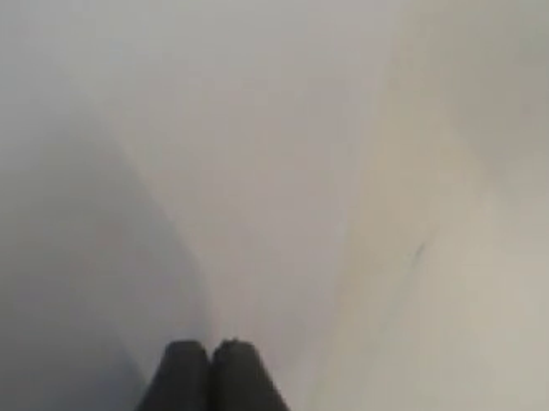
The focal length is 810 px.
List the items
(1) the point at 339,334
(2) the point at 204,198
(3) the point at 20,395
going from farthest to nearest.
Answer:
(1) the point at 339,334, (2) the point at 204,198, (3) the point at 20,395

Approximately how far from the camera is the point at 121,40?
11.5 centimetres

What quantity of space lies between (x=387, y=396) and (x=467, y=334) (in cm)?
2.9

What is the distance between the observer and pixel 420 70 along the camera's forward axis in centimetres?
16.8

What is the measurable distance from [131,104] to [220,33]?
2.1cm

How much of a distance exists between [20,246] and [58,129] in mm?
17

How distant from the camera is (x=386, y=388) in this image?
0.532 feet

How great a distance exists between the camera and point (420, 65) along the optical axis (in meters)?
0.17

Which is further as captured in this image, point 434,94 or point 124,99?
point 434,94

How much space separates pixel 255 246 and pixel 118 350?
0.03m

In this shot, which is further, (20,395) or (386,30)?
(386,30)

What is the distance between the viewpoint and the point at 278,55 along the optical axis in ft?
0.45

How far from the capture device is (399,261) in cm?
16.4

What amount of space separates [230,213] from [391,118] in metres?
0.05

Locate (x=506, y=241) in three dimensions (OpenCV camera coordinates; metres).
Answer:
(0.053, 0.008, 0.193)

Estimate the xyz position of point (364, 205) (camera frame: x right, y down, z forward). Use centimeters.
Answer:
(1.7, 0.0, 15.6)

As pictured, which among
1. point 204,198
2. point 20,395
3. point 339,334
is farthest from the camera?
point 339,334

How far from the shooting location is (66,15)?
10.9 centimetres

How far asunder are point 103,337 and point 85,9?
46 mm

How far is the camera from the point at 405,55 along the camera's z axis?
0.538 feet

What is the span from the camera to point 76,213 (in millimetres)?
111

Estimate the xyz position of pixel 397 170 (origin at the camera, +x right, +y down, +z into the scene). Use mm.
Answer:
(24, -7, 163)

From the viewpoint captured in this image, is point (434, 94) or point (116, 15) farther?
point (434, 94)
